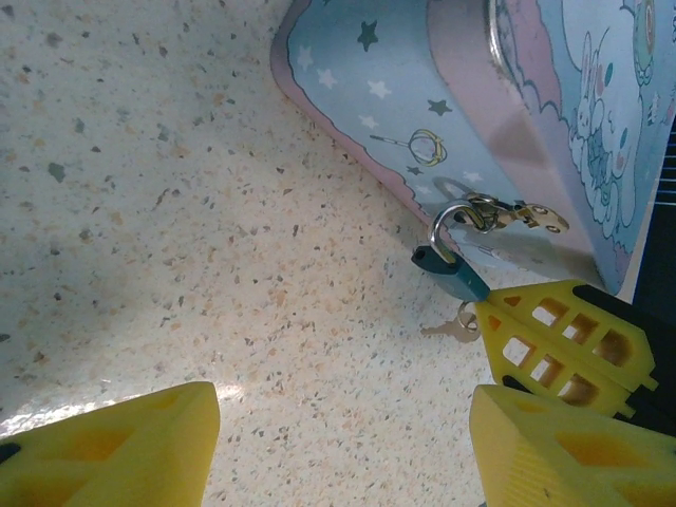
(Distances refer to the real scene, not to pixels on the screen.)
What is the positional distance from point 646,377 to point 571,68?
9.9 cm

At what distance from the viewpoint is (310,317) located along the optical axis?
0.520 ft

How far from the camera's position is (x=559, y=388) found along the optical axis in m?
0.142

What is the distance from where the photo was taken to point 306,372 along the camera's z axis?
0.162 m

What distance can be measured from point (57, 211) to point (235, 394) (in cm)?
7.9

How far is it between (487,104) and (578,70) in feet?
0.116

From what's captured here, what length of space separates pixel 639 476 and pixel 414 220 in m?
0.146

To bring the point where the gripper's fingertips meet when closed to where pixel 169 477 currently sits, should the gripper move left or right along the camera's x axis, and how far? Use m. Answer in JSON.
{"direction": "left", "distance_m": 0.030}

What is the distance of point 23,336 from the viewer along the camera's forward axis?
0.315 feet

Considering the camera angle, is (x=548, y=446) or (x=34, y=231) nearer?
(x=548, y=446)

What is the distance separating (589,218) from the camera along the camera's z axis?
0.443ft

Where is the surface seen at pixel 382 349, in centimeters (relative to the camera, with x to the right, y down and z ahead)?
(2.1, 4.5, 19.4)

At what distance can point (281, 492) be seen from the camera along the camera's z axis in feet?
0.537

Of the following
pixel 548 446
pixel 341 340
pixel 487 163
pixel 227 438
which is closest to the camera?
pixel 548 446

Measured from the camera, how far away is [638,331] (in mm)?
137

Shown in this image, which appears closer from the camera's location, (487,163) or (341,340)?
(487,163)

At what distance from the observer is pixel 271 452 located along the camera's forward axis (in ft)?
0.513

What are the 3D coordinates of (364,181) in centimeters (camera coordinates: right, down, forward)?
(1.1, -2.9, 16.7)

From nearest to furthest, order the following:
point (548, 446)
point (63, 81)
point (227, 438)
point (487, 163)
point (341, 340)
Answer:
point (548, 446) < point (63, 81) < point (487, 163) < point (227, 438) < point (341, 340)

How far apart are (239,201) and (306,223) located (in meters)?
0.029

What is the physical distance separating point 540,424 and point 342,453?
135mm

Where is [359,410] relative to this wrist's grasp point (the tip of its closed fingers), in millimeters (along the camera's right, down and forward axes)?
(9, 39, 97)

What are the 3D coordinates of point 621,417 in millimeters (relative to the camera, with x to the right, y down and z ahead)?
(90, 52, 129)

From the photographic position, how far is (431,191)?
15.1cm

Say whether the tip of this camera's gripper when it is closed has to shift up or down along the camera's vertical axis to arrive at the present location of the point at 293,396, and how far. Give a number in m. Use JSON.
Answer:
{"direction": "down", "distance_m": 0.022}

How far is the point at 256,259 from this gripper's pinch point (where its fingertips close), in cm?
6.2
